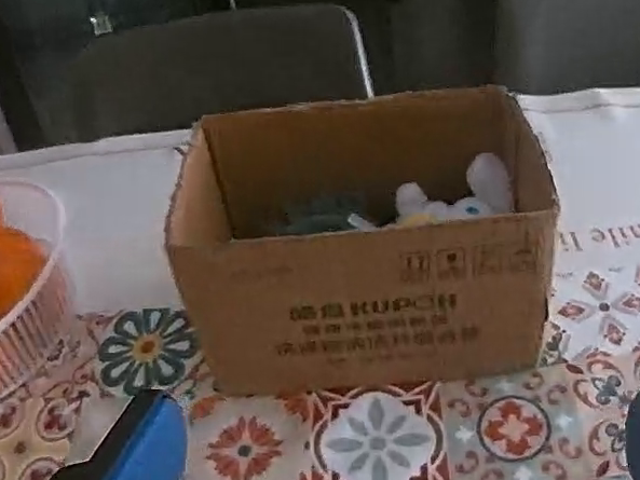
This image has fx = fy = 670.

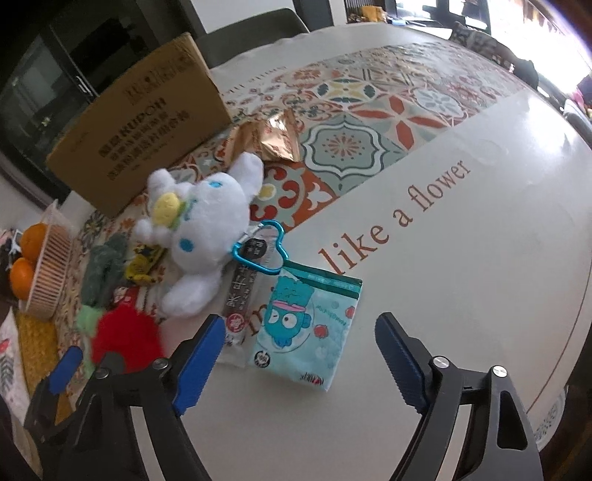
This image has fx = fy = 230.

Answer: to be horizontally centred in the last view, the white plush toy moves right.
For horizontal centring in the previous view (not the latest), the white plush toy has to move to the left.
